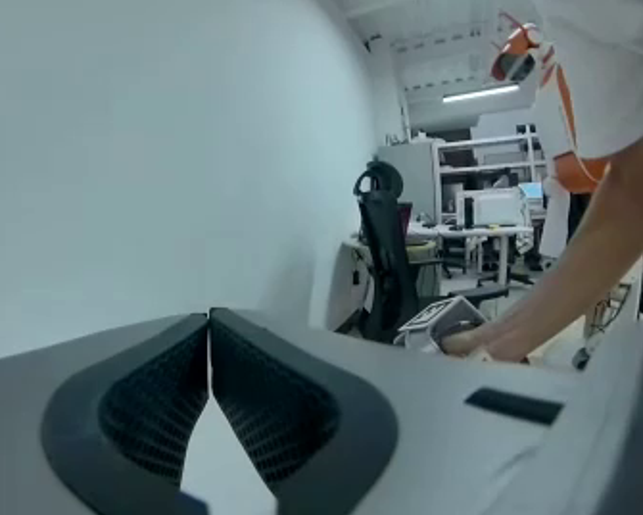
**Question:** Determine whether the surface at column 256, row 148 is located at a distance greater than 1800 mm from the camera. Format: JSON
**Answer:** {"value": false}

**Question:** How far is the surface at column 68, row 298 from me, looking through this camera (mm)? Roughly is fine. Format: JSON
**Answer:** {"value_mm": 497}

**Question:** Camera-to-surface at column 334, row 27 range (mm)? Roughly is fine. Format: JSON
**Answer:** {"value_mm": 1961}

